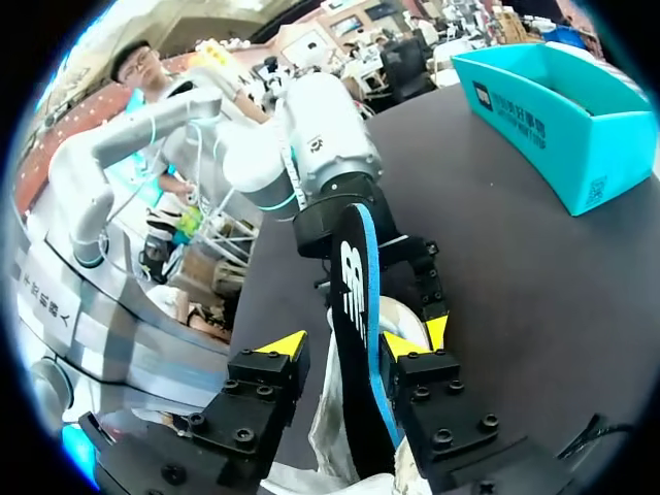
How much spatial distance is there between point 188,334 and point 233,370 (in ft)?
2.509

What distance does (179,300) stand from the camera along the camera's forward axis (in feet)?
4.514

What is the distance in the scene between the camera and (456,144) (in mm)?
333

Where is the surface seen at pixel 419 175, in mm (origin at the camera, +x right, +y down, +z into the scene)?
(131, -137, 348)

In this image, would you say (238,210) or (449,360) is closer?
(449,360)

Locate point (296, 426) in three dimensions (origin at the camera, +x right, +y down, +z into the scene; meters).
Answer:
(-0.067, 0.241, 0.227)

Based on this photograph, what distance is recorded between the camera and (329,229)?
158 mm

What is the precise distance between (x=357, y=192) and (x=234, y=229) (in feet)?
7.246

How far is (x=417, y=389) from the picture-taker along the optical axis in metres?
0.066

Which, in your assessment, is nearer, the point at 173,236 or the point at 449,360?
the point at 449,360

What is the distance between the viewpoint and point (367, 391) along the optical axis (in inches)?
3.72

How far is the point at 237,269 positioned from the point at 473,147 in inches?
79.03

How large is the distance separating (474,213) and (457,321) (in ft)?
0.477

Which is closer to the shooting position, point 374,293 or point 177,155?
point 374,293

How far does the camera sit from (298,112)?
0.224 m

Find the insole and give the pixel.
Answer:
[355, 300]

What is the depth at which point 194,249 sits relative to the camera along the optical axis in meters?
1.658

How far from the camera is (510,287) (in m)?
0.181
